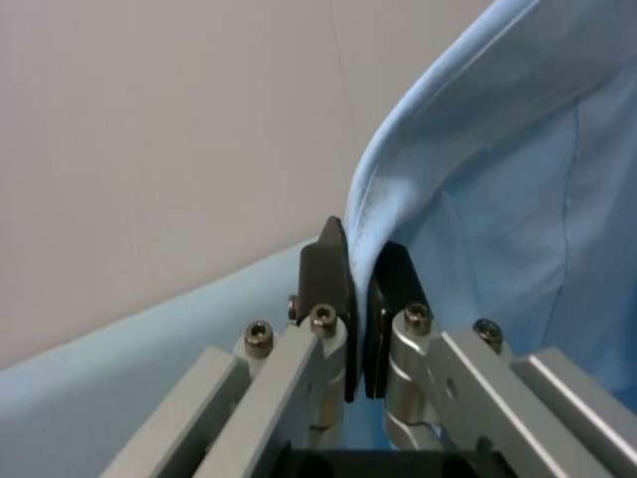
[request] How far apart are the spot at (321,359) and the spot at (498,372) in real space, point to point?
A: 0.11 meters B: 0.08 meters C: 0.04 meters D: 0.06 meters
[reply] C: 0.04 meters
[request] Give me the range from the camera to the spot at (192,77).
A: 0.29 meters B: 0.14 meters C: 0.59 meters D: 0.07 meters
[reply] C: 0.59 meters
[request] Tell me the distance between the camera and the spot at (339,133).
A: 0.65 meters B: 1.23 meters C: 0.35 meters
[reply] A: 0.65 meters
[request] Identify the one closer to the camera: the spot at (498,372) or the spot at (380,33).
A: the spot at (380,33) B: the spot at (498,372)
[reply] B: the spot at (498,372)
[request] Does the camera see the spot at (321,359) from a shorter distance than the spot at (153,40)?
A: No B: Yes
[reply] B: Yes
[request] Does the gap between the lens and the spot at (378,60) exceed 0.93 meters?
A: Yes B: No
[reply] B: No
